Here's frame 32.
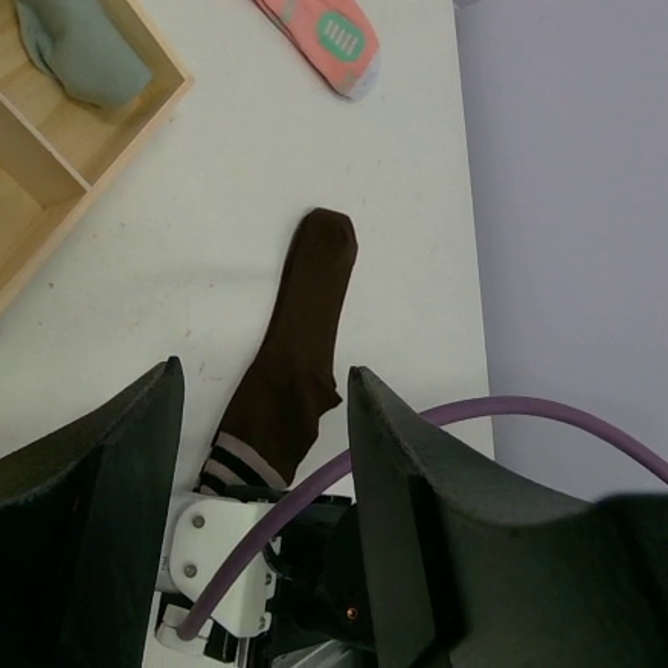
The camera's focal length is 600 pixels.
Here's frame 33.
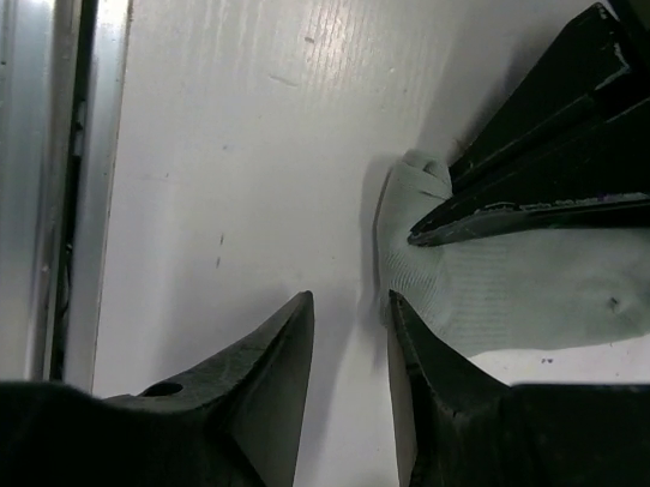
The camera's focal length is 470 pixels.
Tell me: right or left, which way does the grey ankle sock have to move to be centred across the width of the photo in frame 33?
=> Left
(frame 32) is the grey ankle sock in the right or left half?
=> Left
